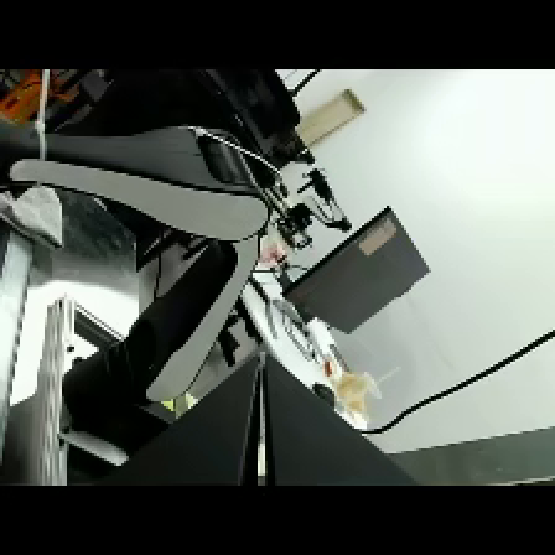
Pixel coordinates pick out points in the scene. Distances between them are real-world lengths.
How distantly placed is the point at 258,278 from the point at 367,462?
5.882 feet

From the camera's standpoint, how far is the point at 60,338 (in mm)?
778

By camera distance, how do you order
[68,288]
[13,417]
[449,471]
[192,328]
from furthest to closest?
[68,288]
[192,328]
[449,471]
[13,417]

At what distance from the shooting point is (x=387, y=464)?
0.121 meters

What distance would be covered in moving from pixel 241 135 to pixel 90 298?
771 mm

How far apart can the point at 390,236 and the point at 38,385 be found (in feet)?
5.922

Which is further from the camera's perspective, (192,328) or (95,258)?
(95,258)

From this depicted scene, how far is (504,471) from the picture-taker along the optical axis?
0.382 meters

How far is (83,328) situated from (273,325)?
38.89 inches

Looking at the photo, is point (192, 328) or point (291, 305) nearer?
point (192, 328)

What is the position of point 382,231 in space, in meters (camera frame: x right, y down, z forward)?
(0.378, -0.169, 1.816)

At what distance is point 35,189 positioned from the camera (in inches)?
36.01

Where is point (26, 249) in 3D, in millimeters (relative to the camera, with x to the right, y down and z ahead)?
(-334, -54, 852)

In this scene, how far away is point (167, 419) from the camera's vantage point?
73.8cm

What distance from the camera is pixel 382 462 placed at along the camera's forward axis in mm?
122

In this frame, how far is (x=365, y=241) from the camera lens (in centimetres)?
180.6

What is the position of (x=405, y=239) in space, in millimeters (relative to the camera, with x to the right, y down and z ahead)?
(474, -155, 1929)

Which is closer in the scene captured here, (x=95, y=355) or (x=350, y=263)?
(x=95, y=355)

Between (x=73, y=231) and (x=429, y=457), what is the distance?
2.490 feet

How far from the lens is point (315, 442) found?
0.128 m

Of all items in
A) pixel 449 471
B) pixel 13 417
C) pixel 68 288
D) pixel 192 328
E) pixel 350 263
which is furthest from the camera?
pixel 350 263

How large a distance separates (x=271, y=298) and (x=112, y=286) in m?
0.932

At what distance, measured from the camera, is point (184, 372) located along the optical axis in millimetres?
665
